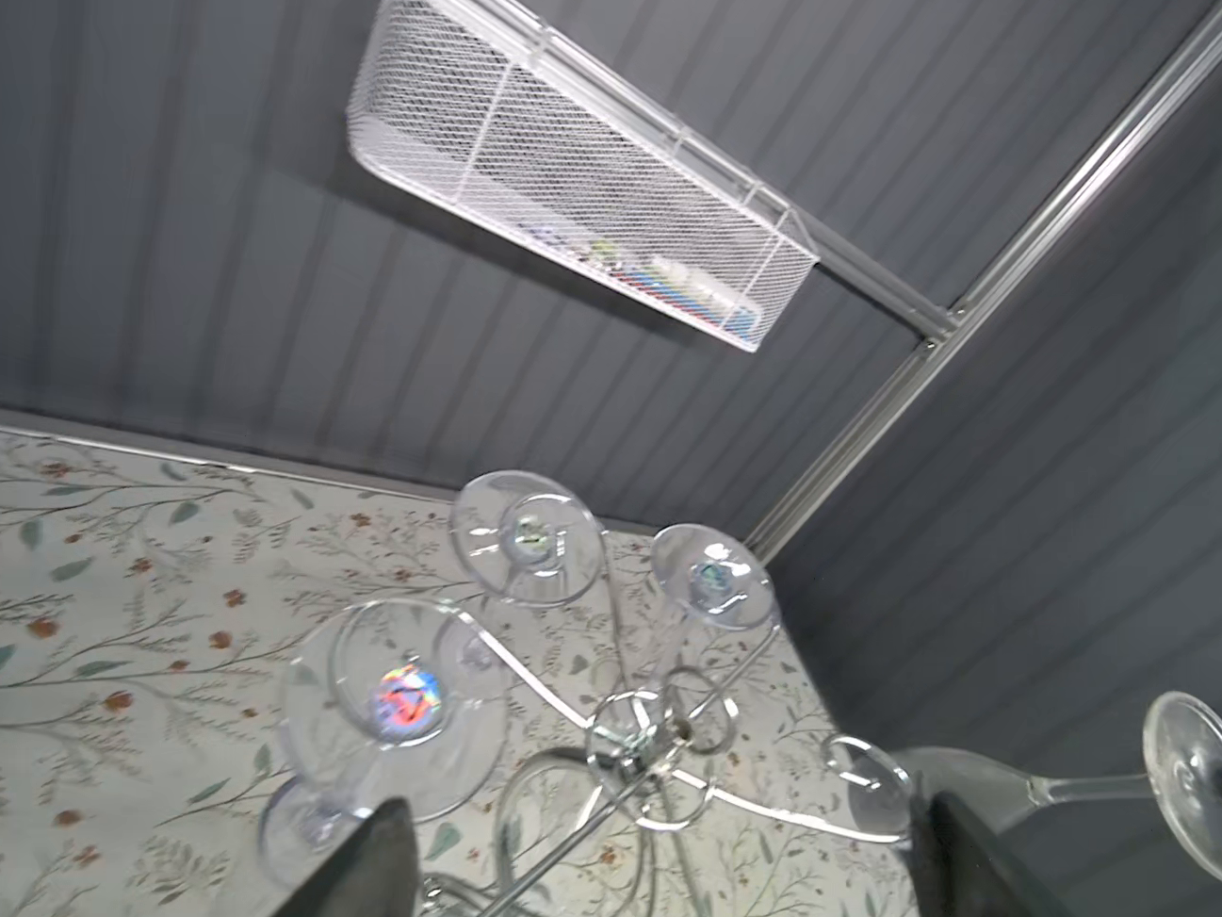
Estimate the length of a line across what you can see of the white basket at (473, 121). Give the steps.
Actual span ~ 40.3 cm
Opposite edges: (371, 36), (777, 317)
Apparent span = sqrt((777 - 371)**2 + (317 - 36)**2) = 494 px
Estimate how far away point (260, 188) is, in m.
0.516
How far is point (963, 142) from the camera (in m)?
0.720
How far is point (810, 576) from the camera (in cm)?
104.7
